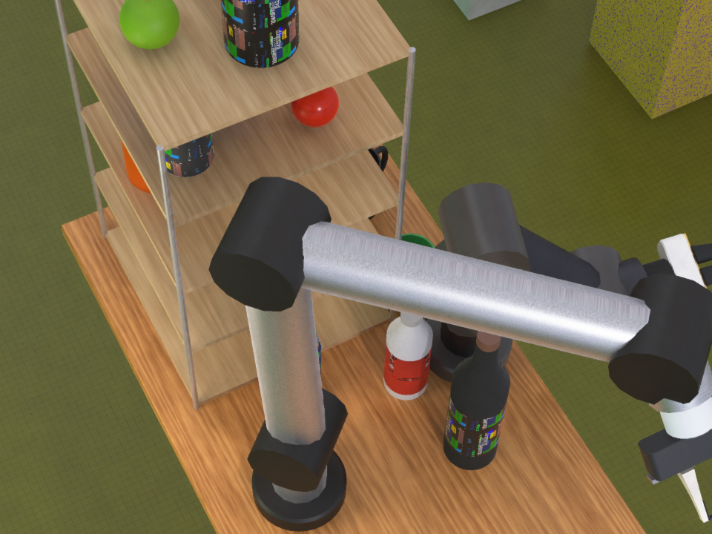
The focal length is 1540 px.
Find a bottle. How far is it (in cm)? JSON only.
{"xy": [407, 357], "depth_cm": 210.2}
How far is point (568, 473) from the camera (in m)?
2.143
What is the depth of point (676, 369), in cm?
161.7
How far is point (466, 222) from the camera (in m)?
1.986
